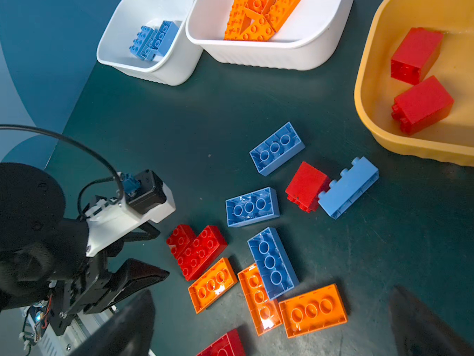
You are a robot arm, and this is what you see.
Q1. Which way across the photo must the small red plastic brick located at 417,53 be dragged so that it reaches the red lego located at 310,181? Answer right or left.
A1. Left.

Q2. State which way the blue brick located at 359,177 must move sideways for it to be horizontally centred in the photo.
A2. Left.

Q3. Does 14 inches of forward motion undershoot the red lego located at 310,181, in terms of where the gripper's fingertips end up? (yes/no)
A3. No.

